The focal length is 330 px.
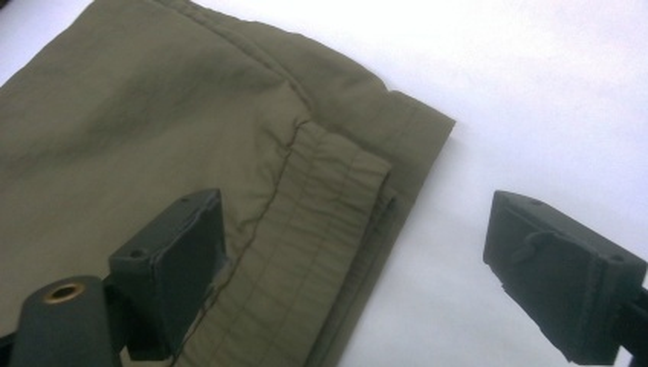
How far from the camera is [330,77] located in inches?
7.25

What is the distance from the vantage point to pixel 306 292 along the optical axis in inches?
6.06

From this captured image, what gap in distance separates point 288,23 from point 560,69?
6.65 inches

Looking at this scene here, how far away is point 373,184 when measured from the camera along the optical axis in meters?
0.16

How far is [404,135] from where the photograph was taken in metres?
0.17

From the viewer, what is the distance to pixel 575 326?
0.221 feet

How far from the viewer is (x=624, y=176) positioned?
6.37 inches

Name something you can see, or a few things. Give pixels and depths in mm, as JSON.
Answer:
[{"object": "cloth", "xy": [152, 129], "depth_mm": 197}]

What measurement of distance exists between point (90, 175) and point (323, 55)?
0.504ft

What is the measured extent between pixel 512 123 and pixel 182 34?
19.8cm

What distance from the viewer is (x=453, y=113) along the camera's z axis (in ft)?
0.61

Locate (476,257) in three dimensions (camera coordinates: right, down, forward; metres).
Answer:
(0.073, 0.036, 0.159)

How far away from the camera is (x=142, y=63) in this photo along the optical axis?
0.20 m

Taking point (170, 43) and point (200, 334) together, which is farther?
point (170, 43)

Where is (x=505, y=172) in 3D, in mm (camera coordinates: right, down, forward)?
(94, -6, 171)

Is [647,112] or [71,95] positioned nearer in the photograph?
[647,112]

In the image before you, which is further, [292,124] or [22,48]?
[22,48]

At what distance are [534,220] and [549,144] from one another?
0.393ft
